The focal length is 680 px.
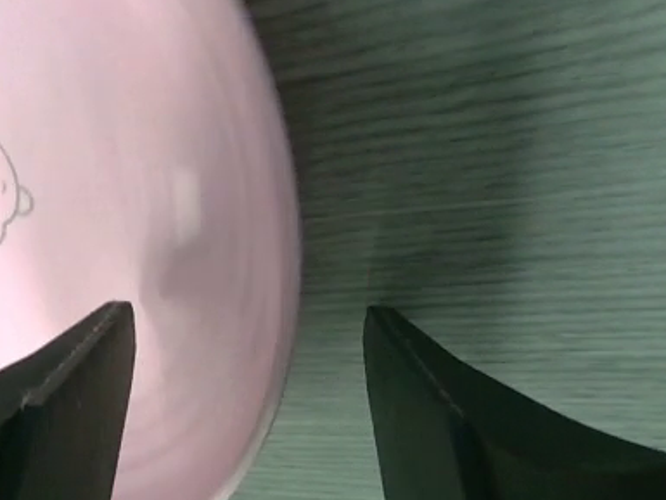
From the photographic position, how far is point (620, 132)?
5.02 inches

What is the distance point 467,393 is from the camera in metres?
0.096

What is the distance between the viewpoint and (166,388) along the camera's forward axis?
6.40 inches

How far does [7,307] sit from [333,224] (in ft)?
0.296

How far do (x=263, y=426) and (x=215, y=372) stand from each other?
0.055 ft

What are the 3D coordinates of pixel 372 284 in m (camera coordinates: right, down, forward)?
(0.008, 0.008, 0.152)

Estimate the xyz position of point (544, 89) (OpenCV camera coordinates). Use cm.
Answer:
(3.8, -3.0, 12.8)

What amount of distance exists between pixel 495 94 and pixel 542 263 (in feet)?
0.116

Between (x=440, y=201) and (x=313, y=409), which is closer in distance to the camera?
(x=440, y=201)

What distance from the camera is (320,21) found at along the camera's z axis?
13.4 centimetres

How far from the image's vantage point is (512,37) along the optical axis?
0.414 feet

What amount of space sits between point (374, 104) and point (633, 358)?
0.073m

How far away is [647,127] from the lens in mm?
126

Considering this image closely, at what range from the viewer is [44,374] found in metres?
0.096

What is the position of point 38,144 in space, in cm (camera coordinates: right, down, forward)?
(-6.8, -2.5, 15.1)

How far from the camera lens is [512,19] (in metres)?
0.125

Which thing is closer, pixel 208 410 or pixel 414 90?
pixel 414 90

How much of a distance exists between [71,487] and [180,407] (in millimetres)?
62

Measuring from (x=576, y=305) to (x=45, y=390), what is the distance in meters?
0.103

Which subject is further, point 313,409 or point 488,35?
point 313,409

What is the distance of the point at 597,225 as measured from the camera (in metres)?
0.135
